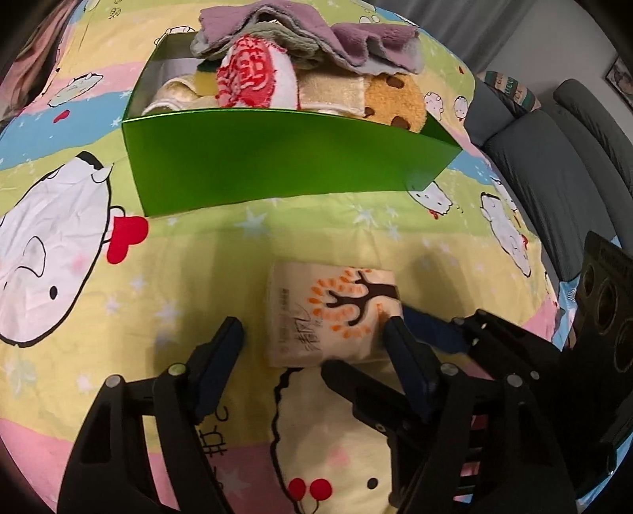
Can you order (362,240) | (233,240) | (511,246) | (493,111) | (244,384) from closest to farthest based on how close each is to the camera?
(244,384) → (233,240) → (362,240) → (511,246) → (493,111)

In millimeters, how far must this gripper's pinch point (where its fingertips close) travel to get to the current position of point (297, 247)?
49

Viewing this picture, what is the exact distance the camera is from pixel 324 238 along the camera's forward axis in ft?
0.537

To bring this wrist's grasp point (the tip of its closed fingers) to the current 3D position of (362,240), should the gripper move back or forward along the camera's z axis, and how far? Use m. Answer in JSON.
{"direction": "forward", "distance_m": 0.045}

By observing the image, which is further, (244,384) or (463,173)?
(463,173)

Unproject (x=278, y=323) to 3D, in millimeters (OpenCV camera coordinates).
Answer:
(-17, 28, 102)

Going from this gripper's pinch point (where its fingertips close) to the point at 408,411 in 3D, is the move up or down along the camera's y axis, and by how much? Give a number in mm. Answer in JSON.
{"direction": "down", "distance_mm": 22}

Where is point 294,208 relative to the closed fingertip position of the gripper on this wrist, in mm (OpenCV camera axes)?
(-16, -70, 37)

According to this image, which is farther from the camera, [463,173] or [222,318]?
[463,173]

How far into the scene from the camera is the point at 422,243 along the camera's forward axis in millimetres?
200

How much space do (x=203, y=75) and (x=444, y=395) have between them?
0.223 meters

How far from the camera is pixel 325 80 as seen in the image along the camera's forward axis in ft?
0.497

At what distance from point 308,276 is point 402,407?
74 mm

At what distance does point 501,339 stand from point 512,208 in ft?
1.596

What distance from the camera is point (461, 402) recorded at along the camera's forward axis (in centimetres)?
5.5

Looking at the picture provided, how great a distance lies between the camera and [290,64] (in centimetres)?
10.7

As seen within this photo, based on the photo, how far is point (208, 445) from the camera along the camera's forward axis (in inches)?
3.22

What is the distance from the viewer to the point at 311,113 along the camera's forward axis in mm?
107

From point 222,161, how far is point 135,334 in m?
0.103

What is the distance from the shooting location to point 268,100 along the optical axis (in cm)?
10.1

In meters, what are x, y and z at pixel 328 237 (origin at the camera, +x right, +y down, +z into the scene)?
(0.008, -0.015, 0.165)

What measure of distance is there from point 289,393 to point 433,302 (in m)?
0.127

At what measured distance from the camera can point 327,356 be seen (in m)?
0.104

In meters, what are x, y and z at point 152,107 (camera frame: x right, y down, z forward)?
(-0.086, -0.079, 0.085)

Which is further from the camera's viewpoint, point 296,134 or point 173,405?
point 296,134

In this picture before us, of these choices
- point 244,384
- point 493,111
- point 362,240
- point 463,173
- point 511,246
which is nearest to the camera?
point 244,384

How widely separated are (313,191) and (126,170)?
149mm
